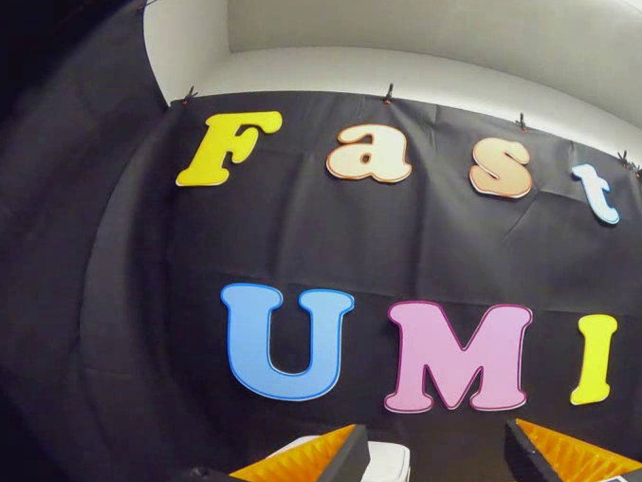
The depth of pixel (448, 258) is 0.690 meters.
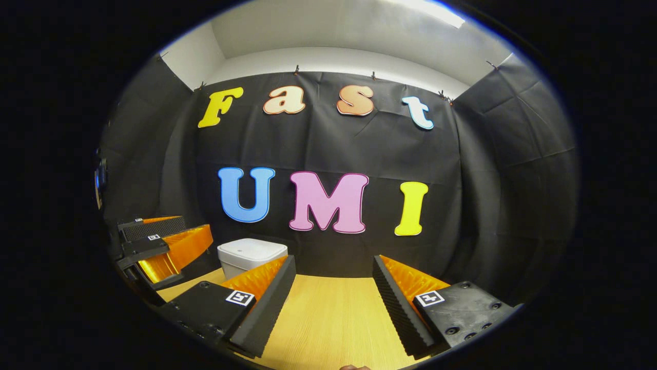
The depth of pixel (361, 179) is 0.715 meters.
